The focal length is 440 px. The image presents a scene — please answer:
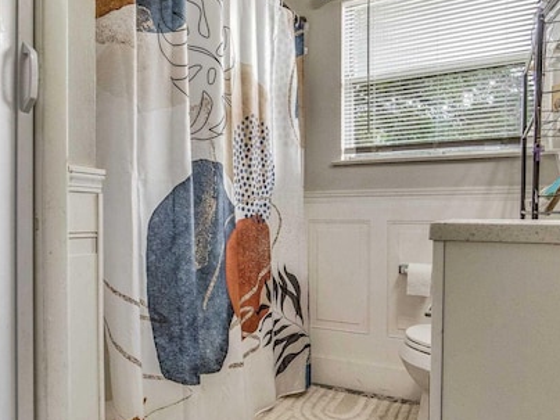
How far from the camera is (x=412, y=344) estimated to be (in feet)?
5.22

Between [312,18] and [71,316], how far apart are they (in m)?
2.03

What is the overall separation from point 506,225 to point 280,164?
131 cm

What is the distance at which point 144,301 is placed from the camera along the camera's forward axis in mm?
1162

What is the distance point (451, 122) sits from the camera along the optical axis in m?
2.15

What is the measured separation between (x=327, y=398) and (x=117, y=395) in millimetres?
1303

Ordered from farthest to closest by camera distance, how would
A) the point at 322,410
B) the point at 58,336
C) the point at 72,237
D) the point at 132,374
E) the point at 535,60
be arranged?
the point at 322,410, the point at 535,60, the point at 132,374, the point at 72,237, the point at 58,336

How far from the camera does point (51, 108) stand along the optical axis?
618mm

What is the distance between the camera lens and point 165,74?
1.24m

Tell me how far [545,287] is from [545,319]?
0.17 ft

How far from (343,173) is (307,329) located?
2.61ft

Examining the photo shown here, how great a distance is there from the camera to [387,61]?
2239mm

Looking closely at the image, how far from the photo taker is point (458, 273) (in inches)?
32.1

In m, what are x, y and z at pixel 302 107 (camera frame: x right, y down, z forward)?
(0.10, -0.53, 2.30)

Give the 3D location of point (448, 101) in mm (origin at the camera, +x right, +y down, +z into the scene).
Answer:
(759, -495, 2158)

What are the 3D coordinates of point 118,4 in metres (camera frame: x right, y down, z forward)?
(-0.40, -0.50, 1.04)

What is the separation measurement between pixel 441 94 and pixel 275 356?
1.43 m

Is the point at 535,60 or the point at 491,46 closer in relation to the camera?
the point at 535,60

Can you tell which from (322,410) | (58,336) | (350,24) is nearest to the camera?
(58,336)

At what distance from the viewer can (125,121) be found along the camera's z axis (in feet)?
3.52

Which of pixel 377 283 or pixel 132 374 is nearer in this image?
pixel 132 374

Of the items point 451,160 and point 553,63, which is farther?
point 451,160

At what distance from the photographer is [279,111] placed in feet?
6.75
